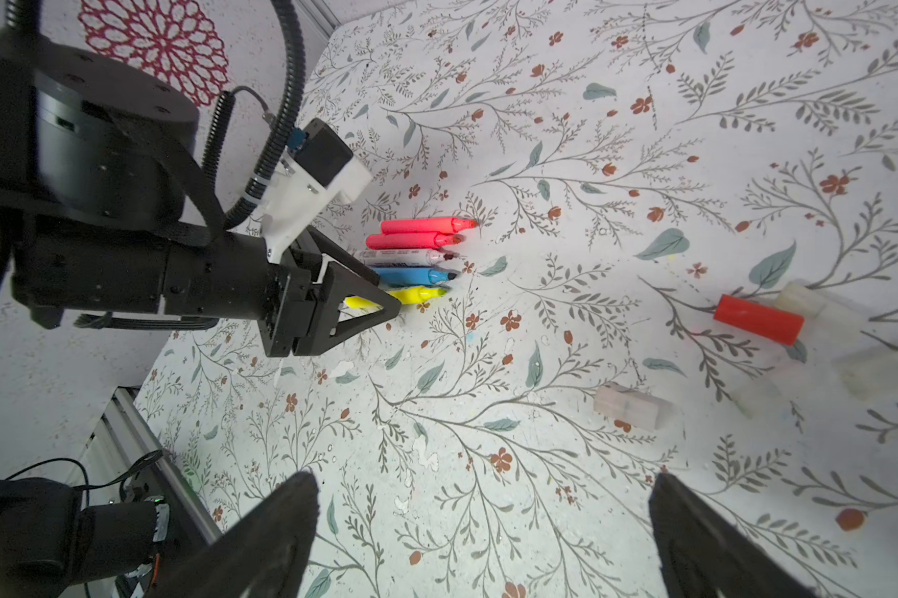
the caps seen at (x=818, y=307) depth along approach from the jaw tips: 95 mm
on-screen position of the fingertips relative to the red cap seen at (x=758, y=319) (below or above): Below
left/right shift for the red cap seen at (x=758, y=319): Right: 154 mm
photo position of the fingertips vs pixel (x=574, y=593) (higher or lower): Higher
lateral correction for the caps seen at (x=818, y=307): Right
